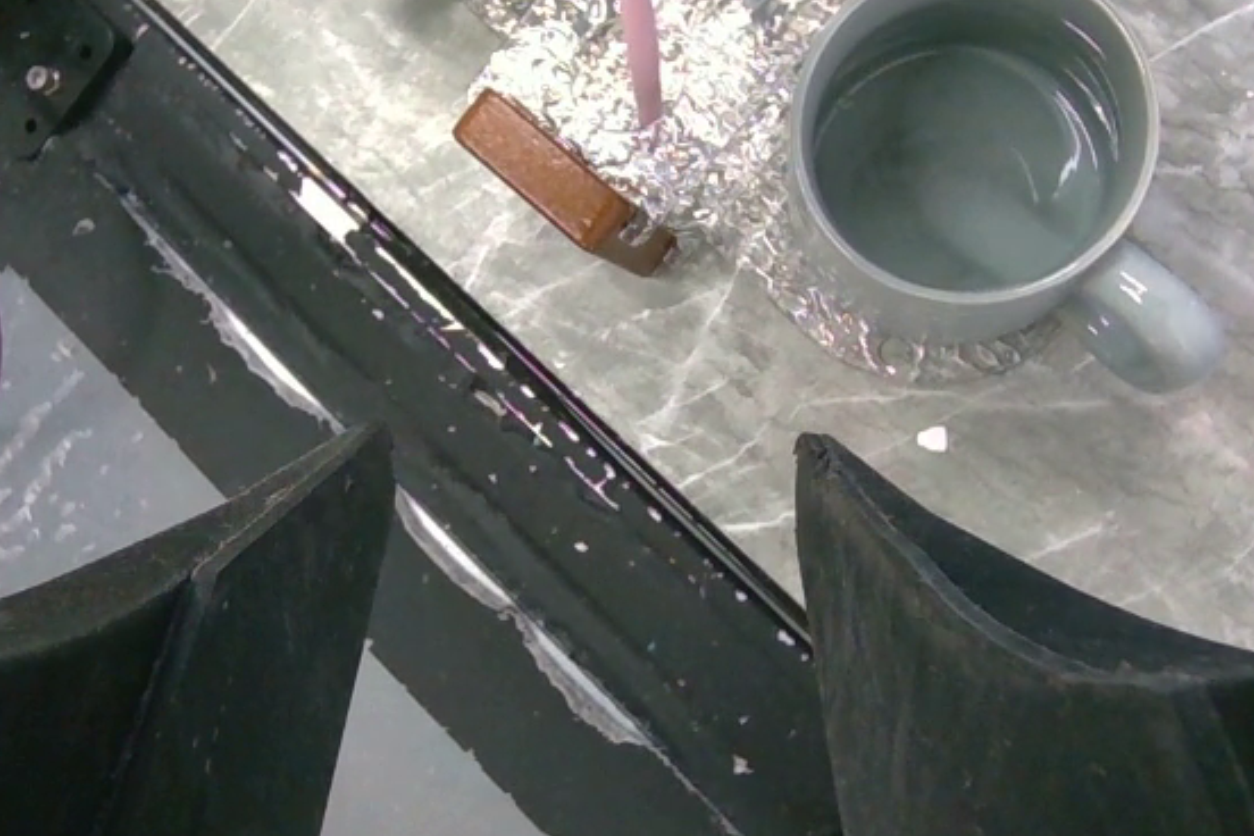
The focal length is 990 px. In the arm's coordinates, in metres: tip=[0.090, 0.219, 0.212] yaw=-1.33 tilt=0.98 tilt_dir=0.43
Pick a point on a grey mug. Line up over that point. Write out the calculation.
Grey mug: at (1139, 316)
Where the gripper would land: (770, 422)
Gap right in the picture ≈ 0.102 m
Gap up in the picture ≈ 0.027 m
Picture right, in the arm's axes = (cos(yaw), sin(yaw)) = (cos(-1.33), sin(-1.33)) = (0.238, -0.971)
Picture up, in the arm's axes = (-sin(yaw), cos(yaw)) = (0.971, 0.238)
Move = gap right * picture right + gap up * picture up = 0.102 * (0.238, -0.971) + 0.027 * (0.971, 0.238) = (0.050, -0.093) m
Goal = tip + move = (0.090, 0.219) + (0.050, -0.093) = (0.140, 0.126) m
Distance to move = sqrt(0.050^2 + (-0.093)^2) = 0.106 m
Already lined up (within 0.02 m)? 0.106 >= 0.02, so no
